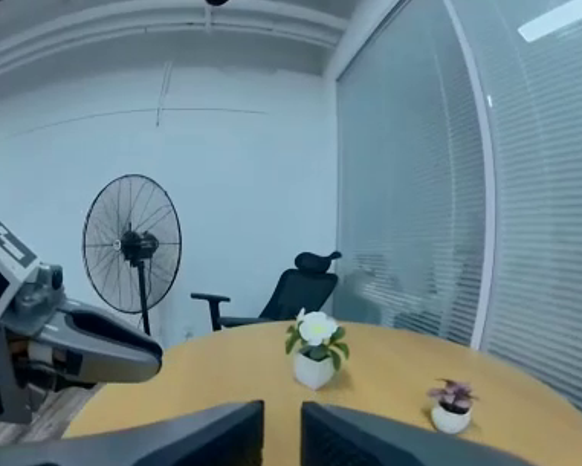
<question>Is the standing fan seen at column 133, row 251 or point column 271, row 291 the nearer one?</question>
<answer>The standing fan seen at column 133, row 251 is closer.</answer>
